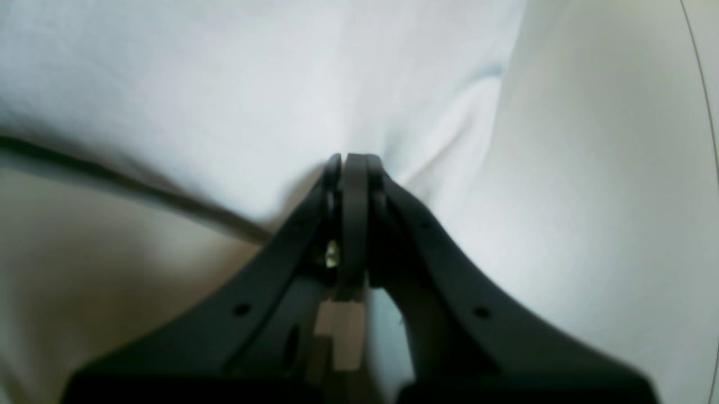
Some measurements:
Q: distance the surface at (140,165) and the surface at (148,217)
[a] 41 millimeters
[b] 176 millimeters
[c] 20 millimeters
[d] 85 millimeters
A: [c] 20 millimeters
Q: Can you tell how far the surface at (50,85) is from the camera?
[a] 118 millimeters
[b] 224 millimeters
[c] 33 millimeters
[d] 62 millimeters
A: [a] 118 millimeters
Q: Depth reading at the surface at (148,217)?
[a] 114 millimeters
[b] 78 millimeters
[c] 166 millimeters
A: [a] 114 millimeters
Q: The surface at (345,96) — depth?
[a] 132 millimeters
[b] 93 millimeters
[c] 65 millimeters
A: [a] 132 millimeters
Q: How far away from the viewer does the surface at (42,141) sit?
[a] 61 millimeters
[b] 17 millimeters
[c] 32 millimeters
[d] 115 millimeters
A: [d] 115 millimeters
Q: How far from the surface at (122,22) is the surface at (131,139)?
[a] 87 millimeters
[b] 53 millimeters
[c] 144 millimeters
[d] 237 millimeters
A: [b] 53 millimeters
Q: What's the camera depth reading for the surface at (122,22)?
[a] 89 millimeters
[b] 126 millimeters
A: [b] 126 millimeters
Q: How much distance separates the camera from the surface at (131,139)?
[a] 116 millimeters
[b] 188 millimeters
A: [a] 116 millimeters
